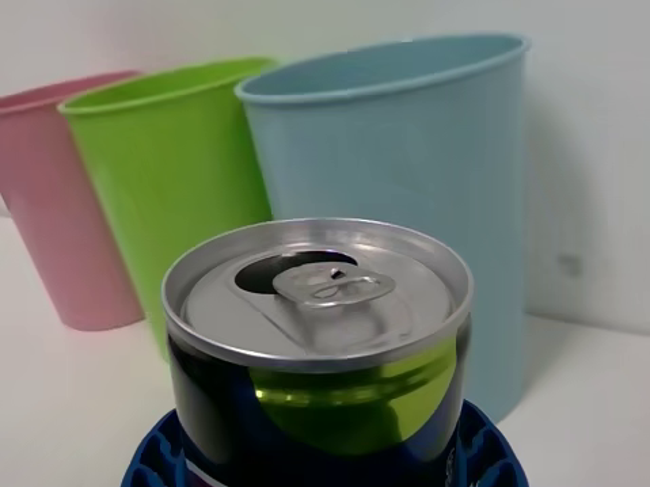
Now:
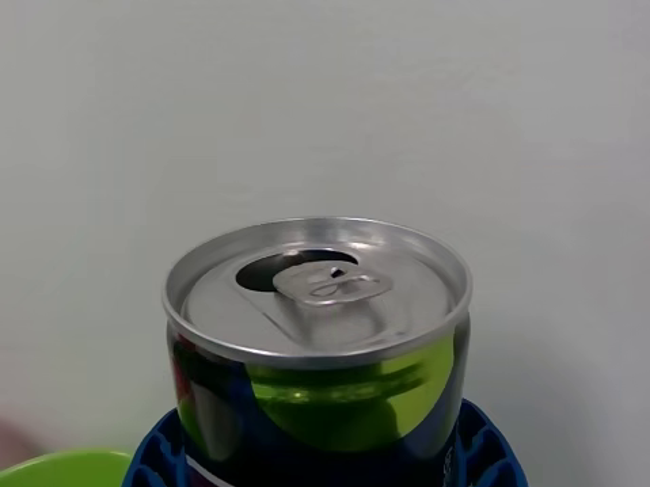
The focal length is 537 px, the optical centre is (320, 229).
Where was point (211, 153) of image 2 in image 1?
out of view
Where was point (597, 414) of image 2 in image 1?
out of view
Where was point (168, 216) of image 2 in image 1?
out of view
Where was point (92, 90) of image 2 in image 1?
out of view
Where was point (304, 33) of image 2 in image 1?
out of view
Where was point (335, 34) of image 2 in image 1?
out of view
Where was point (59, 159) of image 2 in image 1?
out of view
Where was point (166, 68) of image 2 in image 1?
out of view
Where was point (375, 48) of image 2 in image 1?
out of view
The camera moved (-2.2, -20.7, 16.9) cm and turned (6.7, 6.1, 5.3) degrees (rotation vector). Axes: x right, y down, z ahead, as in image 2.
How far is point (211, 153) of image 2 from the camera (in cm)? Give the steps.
Match in image 1: out of view, so can't triangulate
Estimated depth ~ 20.7 cm
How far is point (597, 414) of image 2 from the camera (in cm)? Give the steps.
Match in image 1: out of view, so can't triangulate
Estimated depth ~ 18.1 cm
